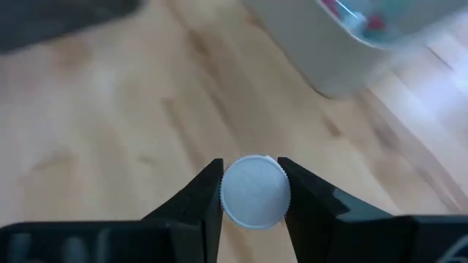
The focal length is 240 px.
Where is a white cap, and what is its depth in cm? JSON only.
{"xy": [256, 191], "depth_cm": 8.2}
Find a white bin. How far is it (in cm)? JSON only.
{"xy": [338, 61], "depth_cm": 17.7}
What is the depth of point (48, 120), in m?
0.221
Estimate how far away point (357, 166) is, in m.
0.199
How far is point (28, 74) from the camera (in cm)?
24.1
